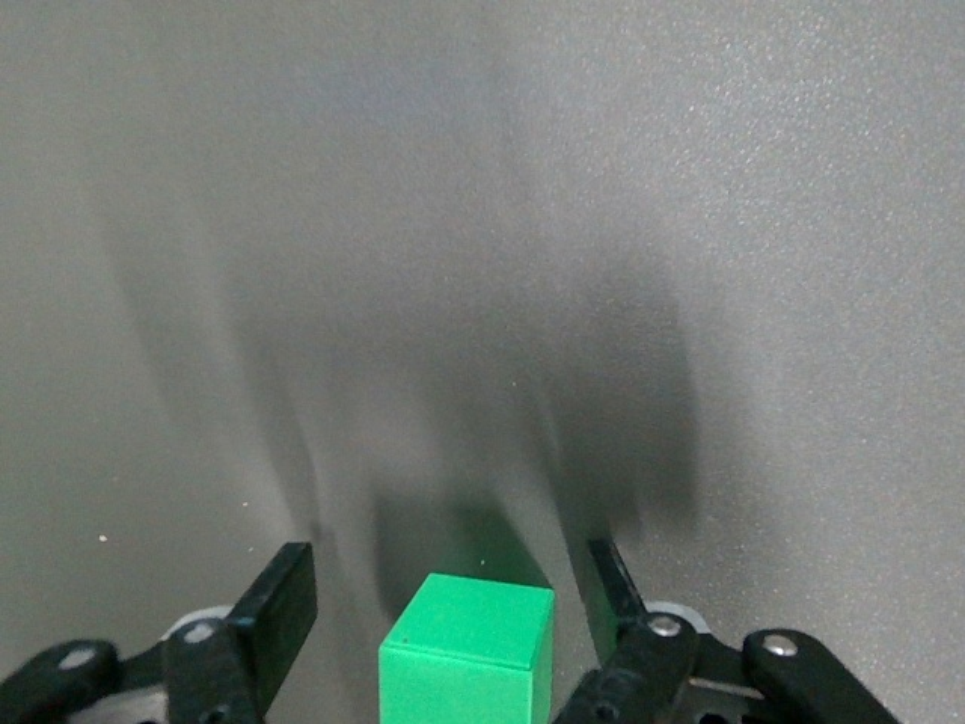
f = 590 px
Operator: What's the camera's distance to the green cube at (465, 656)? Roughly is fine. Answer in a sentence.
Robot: The green cube at (465, 656) sits about 5 inches away.
